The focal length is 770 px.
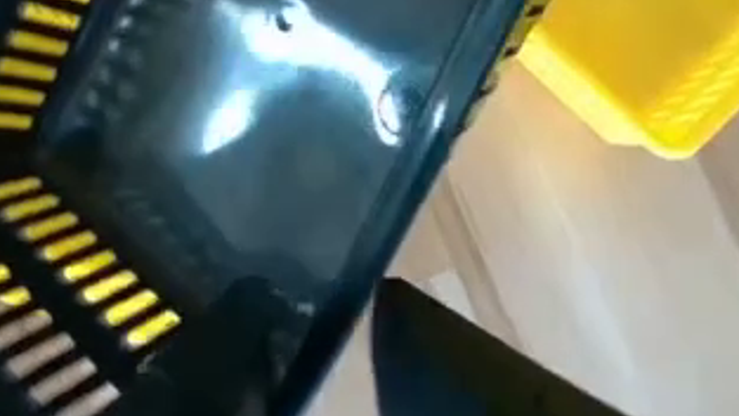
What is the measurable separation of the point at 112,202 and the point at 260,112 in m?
0.041

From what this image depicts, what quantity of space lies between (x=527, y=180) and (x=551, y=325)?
5.2 cm

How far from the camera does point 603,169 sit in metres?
0.292

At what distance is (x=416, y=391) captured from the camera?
0.276ft

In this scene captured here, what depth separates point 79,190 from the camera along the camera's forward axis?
17.4cm

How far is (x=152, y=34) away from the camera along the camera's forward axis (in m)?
0.174

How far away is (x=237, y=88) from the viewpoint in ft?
0.563

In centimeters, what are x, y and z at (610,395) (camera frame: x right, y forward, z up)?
(8.2, 28.2, -6.5)

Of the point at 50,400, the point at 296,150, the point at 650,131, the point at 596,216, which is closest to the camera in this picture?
the point at 50,400

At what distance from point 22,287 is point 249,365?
0.088 metres

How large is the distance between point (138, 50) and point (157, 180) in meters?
0.031

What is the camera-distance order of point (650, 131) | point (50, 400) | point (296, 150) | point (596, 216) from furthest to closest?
1. point (596, 216)
2. point (650, 131)
3. point (296, 150)
4. point (50, 400)

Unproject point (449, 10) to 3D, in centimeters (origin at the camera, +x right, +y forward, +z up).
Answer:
(1.6, 15.7, 4.0)

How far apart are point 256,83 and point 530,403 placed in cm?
11.5

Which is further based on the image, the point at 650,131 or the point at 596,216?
the point at 596,216

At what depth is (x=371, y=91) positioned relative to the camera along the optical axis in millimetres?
163

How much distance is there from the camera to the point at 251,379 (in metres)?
0.076

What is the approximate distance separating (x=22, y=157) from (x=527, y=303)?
184 mm

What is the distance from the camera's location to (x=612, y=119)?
0.888 feet

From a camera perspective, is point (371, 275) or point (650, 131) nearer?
point (371, 275)

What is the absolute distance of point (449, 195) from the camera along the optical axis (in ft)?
0.949

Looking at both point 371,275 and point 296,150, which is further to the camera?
point 296,150

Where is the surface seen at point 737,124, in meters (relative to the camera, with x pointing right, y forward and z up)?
(0.132, 0.296, 0.031)
